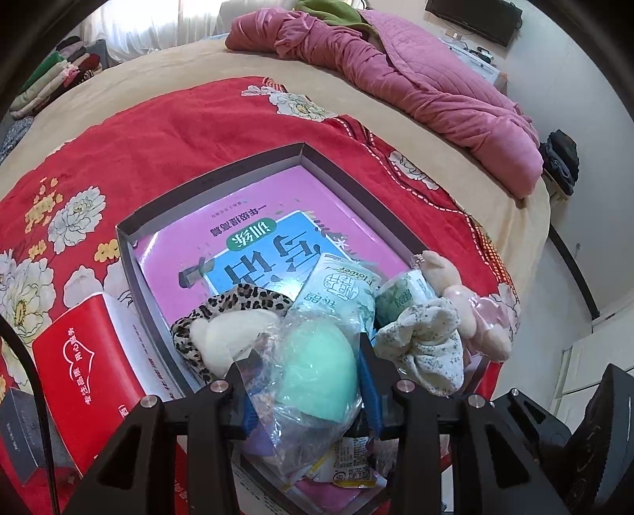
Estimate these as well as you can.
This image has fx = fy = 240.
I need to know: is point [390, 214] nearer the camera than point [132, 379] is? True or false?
false
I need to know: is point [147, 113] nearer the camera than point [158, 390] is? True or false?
false
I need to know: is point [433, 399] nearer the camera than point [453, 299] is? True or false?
true
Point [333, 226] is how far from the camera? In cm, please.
About 23.7 centimetres.
